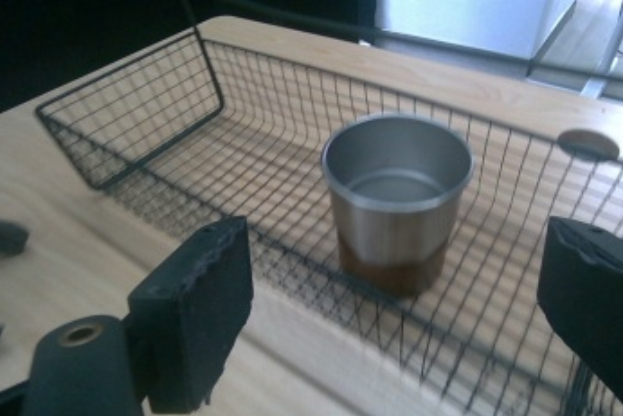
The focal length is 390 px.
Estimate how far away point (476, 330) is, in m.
0.223
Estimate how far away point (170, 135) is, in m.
0.375
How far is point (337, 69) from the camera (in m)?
0.458
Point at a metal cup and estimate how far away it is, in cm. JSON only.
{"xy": [397, 161], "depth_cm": 24.7}
